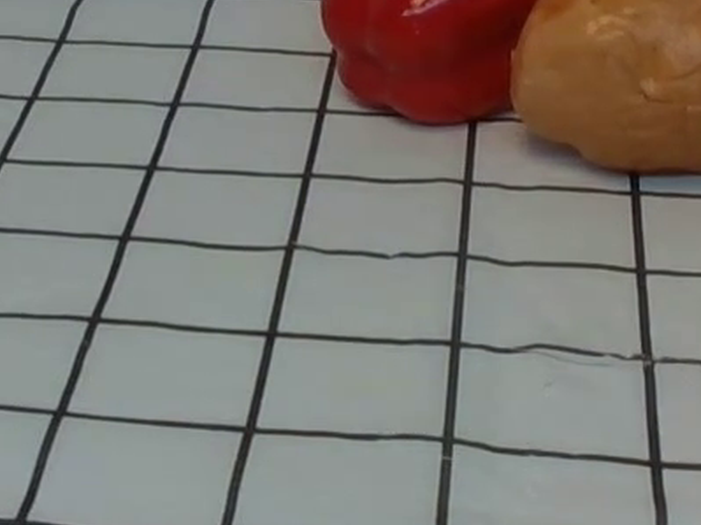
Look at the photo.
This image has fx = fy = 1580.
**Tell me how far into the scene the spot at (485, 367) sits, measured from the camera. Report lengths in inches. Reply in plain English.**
In this image, the depth of the spot at (485, 367) is roughly 16.0 in.

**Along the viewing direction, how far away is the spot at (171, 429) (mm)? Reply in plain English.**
The range from the camera to the spot at (171, 429) is 381 mm.

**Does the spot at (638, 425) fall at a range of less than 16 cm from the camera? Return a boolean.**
False

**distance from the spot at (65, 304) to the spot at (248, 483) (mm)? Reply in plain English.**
The spot at (248, 483) lies at a distance from the spot at (65, 304) of about 88 mm.

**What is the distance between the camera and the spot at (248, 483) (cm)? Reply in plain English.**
Measured from the camera, the spot at (248, 483) is 36.5 cm away.

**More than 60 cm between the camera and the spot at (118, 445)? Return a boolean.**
False

